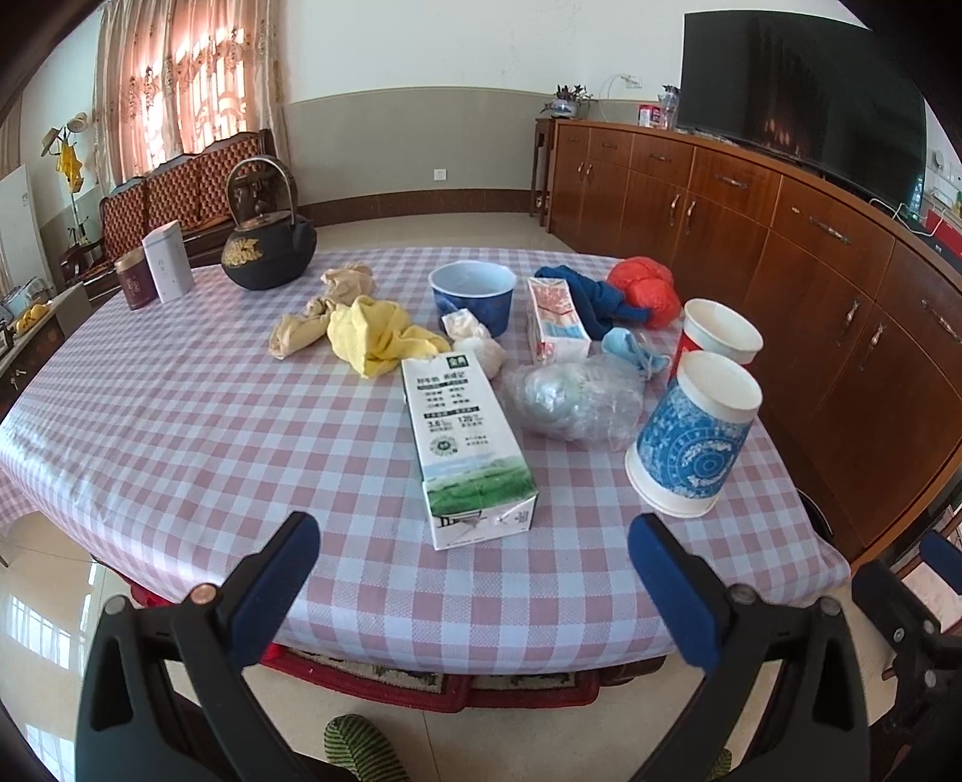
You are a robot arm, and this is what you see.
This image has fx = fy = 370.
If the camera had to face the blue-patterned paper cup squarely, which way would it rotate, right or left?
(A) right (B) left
A
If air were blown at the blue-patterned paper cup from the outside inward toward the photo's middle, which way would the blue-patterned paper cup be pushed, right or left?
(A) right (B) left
B
